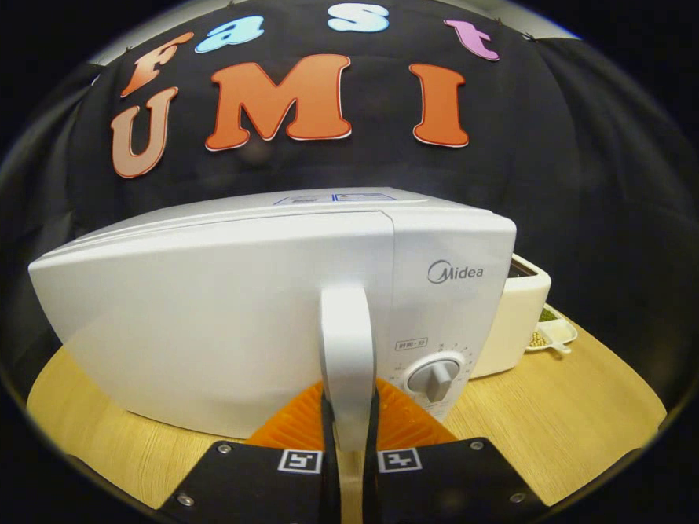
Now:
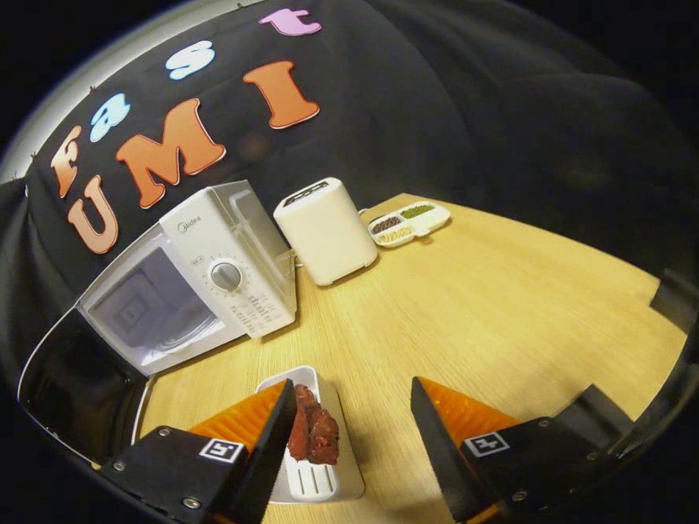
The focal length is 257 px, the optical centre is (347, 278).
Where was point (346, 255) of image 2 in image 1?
[510, 352]
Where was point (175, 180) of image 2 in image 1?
[269, 135]
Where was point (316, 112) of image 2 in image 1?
[463, 144]
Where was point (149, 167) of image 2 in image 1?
[245, 105]
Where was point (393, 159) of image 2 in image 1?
hidden
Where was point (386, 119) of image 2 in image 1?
[519, 186]
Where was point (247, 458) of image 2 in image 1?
on the gripper
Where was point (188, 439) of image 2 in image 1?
on the gripper
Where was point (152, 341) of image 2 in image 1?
hidden
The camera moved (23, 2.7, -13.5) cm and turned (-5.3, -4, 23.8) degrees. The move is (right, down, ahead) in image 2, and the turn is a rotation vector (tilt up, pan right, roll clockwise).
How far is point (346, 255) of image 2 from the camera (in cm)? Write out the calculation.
Same point in image 1: (510, 352)
Lens distortion: too large to triangulate
Depth by eye ≈ 37.9 cm
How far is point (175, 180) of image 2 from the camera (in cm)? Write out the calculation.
Same point in image 1: (269, 135)
Lens distortion: too large to triangulate
Depth by eye ≈ 59.6 cm
